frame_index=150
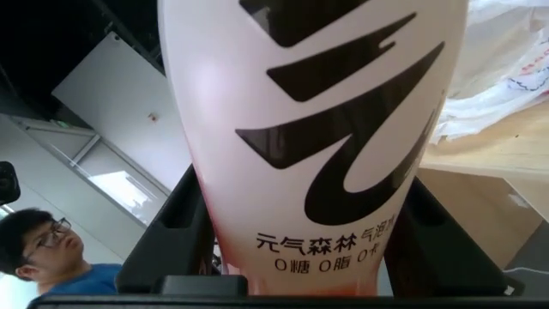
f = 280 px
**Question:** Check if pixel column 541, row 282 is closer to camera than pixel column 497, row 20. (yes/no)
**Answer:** no

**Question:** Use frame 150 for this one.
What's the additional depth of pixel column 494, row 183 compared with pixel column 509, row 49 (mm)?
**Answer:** 659 mm

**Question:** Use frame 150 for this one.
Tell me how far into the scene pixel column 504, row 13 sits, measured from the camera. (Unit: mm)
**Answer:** 520 mm

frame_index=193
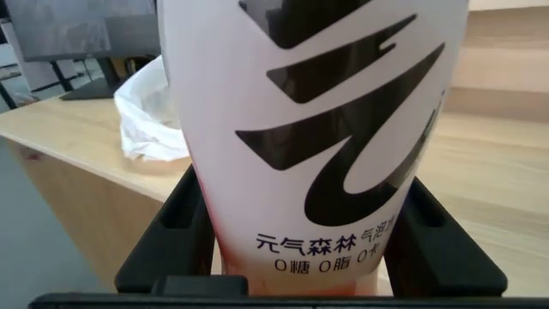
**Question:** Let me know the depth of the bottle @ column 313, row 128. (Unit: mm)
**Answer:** 54 mm

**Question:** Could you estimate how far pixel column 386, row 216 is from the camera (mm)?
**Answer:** 73 mm

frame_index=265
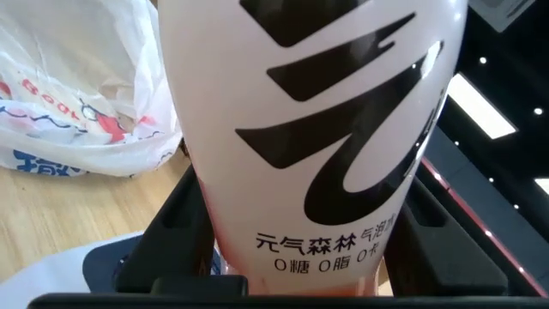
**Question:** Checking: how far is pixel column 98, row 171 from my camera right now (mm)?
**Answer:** 222 mm

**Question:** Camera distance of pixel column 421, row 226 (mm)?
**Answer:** 76 mm

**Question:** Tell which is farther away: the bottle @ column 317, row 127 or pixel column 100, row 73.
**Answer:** pixel column 100, row 73

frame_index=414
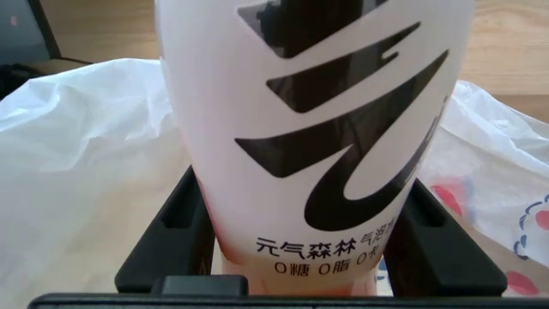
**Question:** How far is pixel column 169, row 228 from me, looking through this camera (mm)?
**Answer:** 79 mm

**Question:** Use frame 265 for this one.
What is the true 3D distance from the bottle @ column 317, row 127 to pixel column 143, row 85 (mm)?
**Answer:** 363 mm

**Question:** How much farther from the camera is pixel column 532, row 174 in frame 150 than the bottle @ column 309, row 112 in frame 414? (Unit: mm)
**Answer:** 271 mm

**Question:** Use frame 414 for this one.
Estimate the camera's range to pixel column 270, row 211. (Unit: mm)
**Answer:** 63 mm

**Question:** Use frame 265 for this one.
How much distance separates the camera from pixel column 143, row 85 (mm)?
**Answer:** 361 mm

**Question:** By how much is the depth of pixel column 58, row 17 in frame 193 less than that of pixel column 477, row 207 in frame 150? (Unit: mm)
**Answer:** 310 mm

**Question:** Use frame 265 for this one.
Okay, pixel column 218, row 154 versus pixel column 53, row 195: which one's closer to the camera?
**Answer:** pixel column 218, row 154

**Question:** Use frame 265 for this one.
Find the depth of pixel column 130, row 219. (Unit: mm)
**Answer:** 250 mm

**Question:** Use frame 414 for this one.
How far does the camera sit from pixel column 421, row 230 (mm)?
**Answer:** 76 mm

